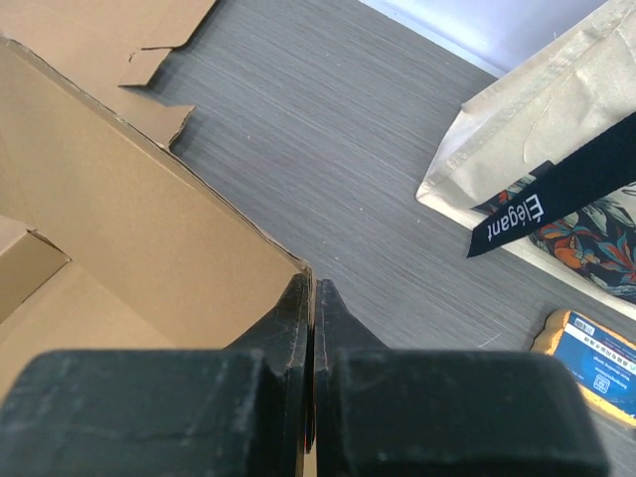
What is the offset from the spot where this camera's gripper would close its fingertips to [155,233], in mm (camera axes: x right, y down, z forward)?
(-90, -21, 69)

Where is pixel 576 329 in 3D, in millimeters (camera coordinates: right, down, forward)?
(249, 88, 372)

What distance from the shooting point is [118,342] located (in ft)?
1.185

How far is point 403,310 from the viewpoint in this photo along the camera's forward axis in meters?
0.400

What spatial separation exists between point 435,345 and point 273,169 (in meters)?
0.255

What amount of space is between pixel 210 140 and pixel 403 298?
0.277 metres

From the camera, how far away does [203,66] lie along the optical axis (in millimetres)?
475

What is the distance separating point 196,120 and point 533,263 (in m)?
0.414

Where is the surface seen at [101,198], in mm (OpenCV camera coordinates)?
(-129, -24, 230)

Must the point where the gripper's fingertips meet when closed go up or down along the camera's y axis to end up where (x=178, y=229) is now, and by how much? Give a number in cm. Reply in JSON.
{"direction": "up", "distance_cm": 2.3}

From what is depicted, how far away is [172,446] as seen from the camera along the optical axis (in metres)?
0.030

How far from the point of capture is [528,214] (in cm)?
32.7

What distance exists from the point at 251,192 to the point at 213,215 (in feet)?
0.846

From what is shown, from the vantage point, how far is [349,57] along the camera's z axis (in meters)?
0.498

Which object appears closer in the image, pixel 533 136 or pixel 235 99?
pixel 533 136

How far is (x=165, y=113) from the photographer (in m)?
0.444

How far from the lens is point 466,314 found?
403mm

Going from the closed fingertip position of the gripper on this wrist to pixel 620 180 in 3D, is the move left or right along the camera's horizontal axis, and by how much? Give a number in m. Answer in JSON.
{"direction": "right", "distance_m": 0.193}

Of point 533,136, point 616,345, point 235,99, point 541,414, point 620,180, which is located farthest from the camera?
point 235,99

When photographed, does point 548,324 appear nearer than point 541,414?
No

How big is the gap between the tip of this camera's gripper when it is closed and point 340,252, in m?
0.266

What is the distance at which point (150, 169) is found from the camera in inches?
7.11

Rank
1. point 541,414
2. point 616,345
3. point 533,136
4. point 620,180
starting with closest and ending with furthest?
1. point 541,414
2. point 620,180
3. point 533,136
4. point 616,345

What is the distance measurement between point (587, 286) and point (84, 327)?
517 mm

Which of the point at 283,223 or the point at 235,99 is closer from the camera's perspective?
the point at 283,223

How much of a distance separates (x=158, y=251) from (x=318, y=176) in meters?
0.241

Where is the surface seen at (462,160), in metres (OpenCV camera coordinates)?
(0.134, -0.073, 0.362)
